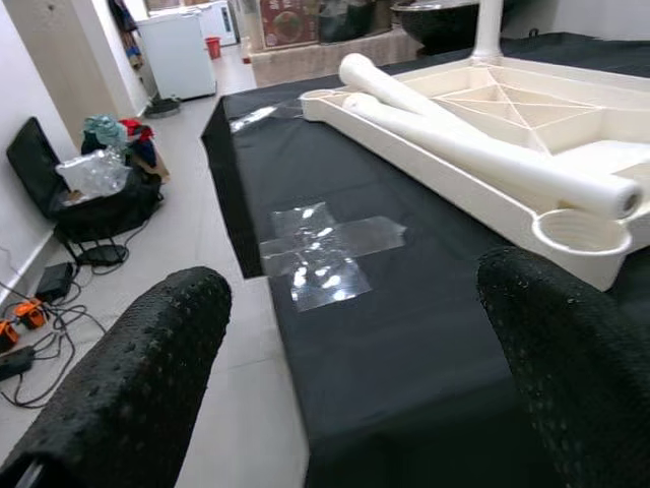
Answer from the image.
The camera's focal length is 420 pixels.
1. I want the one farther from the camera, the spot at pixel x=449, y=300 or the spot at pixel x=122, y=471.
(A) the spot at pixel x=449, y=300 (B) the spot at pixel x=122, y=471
(A) the spot at pixel x=449, y=300
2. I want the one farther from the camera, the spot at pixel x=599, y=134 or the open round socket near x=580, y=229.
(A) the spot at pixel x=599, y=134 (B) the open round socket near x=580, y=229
(A) the spot at pixel x=599, y=134
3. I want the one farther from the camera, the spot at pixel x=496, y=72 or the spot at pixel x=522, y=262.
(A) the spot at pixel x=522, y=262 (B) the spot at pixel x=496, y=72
(B) the spot at pixel x=496, y=72
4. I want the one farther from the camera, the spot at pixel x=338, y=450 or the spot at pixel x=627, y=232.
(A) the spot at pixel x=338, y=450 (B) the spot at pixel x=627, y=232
(B) the spot at pixel x=627, y=232
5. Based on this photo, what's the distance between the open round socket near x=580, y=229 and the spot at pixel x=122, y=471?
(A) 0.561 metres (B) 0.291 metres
(B) 0.291 metres
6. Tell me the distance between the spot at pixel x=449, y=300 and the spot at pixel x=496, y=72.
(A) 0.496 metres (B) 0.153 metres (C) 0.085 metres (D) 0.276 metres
(A) 0.496 metres
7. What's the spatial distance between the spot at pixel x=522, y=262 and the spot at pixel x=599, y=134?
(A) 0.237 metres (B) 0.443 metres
(B) 0.443 metres
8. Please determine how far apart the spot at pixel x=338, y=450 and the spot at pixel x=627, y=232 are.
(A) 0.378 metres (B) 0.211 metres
(B) 0.211 metres
